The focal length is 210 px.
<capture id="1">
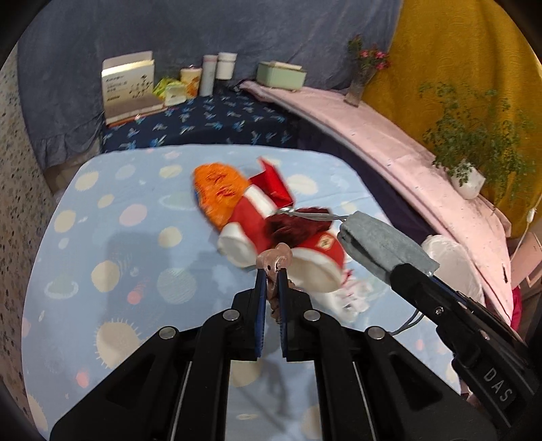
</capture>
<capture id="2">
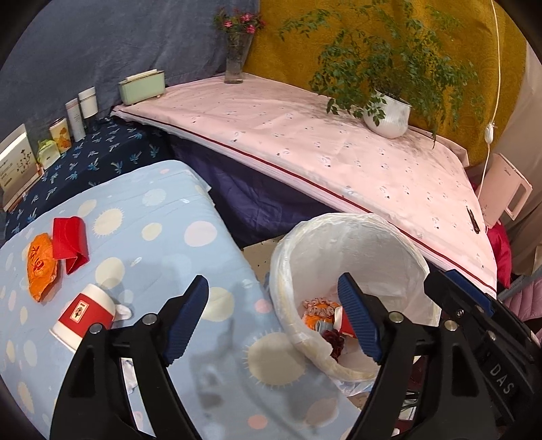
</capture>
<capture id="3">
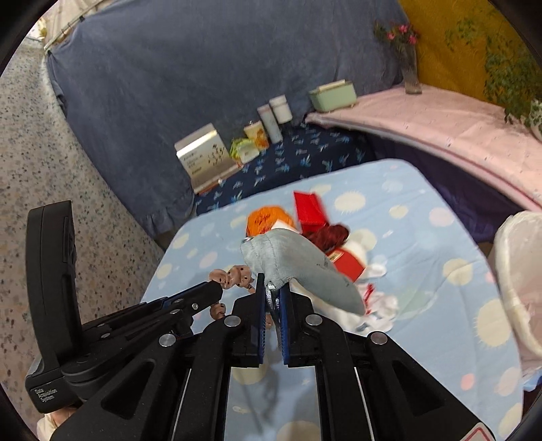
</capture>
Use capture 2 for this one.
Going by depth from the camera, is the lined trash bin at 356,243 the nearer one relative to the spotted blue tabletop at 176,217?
No.
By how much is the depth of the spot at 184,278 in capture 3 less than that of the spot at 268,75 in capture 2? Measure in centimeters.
50.9 centimetres.
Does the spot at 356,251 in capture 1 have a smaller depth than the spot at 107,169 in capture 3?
Yes.
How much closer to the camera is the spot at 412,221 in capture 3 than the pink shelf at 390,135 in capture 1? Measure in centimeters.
46.9 centimetres.
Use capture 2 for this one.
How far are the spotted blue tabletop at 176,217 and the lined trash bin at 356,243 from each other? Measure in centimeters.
30.6 centimetres.
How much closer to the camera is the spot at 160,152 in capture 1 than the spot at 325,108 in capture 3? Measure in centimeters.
40.0 centimetres.
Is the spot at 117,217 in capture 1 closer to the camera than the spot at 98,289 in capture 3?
Yes.
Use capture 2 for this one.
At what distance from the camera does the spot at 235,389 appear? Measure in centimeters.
15.5 centimetres.
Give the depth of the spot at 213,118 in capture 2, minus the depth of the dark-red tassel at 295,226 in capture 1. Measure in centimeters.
23.1 centimetres.
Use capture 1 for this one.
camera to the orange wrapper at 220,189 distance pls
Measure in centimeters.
30.1 centimetres.
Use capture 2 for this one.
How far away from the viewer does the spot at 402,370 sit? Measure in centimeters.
4.3 centimetres.
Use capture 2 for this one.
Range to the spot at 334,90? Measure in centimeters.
45.5 centimetres.
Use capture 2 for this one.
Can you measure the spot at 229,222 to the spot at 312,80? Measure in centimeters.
60.9 centimetres.
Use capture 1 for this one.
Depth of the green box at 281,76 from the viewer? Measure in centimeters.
73.3 centimetres.
